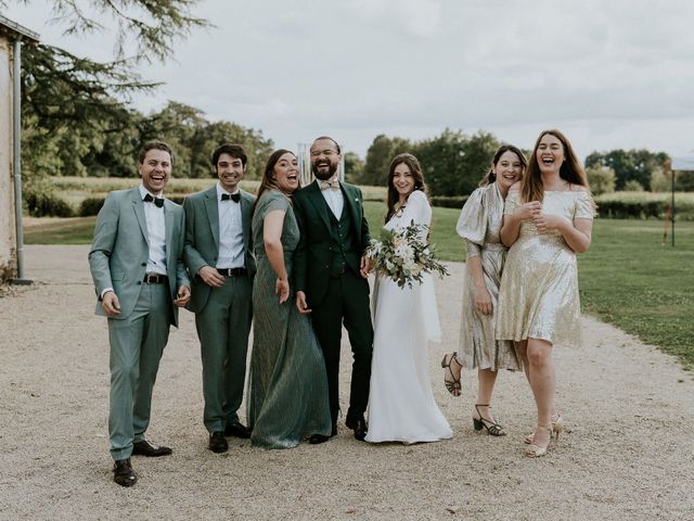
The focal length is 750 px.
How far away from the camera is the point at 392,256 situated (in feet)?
18.5

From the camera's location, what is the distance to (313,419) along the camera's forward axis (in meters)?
5.84

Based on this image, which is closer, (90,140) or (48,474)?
(48,474)

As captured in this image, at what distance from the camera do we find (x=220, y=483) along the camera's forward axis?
194 inches

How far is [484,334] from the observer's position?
19.3 ft

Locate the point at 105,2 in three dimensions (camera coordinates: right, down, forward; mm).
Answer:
(-6199, -6617, 19359)

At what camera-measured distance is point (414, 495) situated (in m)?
4.70

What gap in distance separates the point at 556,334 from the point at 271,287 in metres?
2.10

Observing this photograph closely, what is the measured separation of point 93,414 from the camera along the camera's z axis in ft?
22.2

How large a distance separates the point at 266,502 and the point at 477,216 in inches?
104

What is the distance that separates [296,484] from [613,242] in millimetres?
27136

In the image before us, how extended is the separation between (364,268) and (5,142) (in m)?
11.7

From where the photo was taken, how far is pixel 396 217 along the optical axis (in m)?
6.13

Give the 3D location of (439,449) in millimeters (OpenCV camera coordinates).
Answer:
(687, 1402, 5582)

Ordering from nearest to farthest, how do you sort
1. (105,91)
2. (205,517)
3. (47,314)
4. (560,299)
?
1. (205,517)
2. (560,299)
3. (47,314)
4. (105,91)

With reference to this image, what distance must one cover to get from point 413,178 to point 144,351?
8.13ft

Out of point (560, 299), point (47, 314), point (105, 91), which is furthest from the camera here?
point (105, 91)

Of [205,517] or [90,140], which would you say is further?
[90,140]

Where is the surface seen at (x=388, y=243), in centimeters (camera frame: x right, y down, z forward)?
(32, -13, 573)

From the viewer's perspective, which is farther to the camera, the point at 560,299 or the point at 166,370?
the point at 166,370

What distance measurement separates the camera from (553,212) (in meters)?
5.46

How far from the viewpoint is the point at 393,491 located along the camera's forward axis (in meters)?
4.77

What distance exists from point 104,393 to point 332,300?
3044 mm
